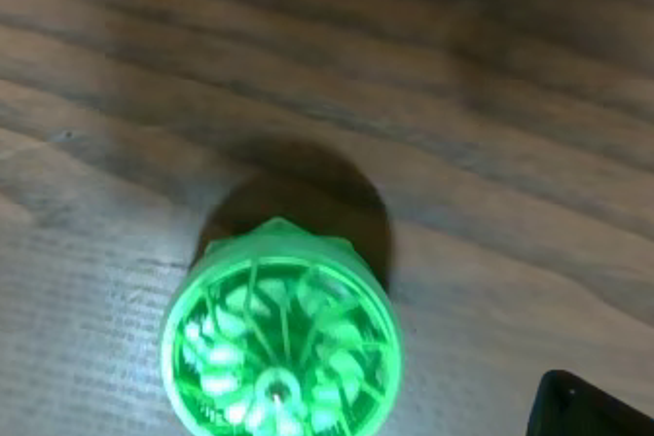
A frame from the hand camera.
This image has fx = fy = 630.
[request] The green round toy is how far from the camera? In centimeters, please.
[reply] 12.8
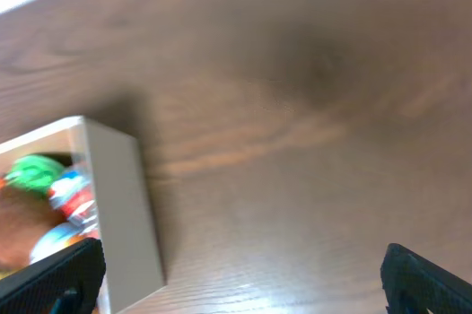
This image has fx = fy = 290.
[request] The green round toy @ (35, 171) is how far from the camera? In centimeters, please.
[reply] 31.9
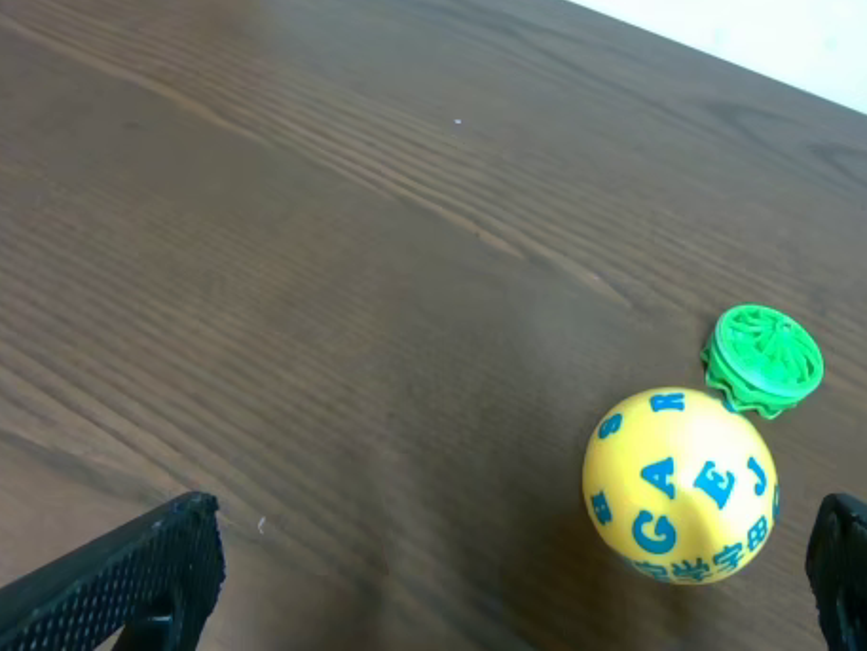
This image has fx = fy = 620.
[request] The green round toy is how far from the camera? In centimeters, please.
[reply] 27.9
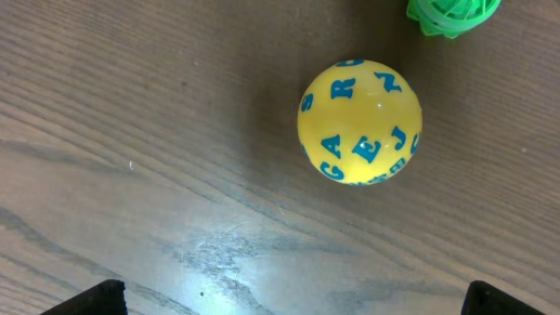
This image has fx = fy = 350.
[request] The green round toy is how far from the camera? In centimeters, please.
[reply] 19.6
